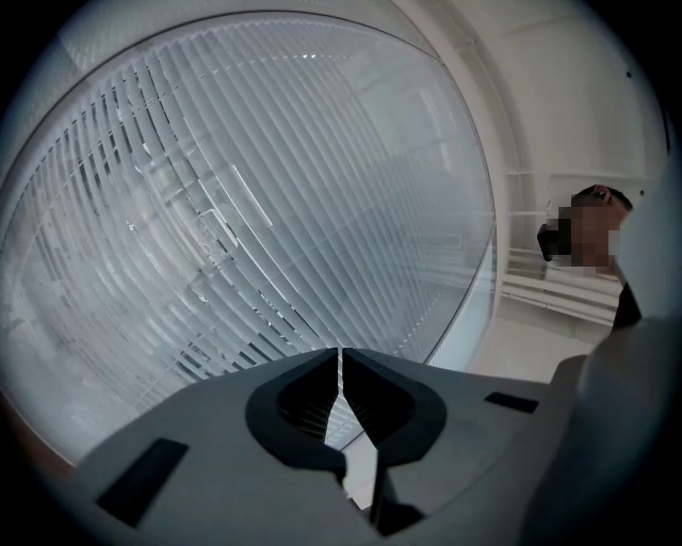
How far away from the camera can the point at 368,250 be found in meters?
0.220

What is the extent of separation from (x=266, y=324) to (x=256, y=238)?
0.304 ft

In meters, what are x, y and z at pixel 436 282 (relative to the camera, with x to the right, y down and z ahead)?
(0.219, 0.023, 0.341)

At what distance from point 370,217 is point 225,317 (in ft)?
0.695

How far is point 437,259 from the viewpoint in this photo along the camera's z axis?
1.083 feet

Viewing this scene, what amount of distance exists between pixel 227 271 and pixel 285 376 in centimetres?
11.9

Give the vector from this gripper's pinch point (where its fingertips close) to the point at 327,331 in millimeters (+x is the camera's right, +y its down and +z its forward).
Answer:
(-27, 25, 96)

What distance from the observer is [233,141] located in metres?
0.114

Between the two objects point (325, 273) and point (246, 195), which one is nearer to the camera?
point (246, 195)

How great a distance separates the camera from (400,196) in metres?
0.238

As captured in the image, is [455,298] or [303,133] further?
[455,298]

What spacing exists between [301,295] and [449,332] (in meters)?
0.498

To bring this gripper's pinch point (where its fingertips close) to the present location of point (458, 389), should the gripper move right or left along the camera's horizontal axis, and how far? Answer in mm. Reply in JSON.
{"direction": "right", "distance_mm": 40}

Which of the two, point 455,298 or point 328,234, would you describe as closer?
point 328,234

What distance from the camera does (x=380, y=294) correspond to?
0.814 feet

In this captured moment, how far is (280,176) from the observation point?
0.475 ft

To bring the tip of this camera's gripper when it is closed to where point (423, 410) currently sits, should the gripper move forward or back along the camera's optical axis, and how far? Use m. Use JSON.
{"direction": "back", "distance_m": 0.068}

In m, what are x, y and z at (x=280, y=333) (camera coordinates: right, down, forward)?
(-0.070, 0.071, 0.173)

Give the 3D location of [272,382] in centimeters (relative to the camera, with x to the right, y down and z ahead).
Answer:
(-3.1, 5.0, 6.1)

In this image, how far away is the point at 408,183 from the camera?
245mm

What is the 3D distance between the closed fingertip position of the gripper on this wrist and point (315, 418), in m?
0.054

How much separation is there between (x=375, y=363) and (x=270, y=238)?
0.142 m

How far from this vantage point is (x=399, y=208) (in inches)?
9.42

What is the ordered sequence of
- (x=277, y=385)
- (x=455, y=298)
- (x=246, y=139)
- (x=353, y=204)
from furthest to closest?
(x=455, y=298), (x=353, y=204), (x=246, y=139), (x=277, y=385)

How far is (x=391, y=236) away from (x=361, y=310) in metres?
0.123

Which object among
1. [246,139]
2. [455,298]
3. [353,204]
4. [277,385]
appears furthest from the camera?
[455,298]

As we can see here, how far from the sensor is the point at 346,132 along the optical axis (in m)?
0.172
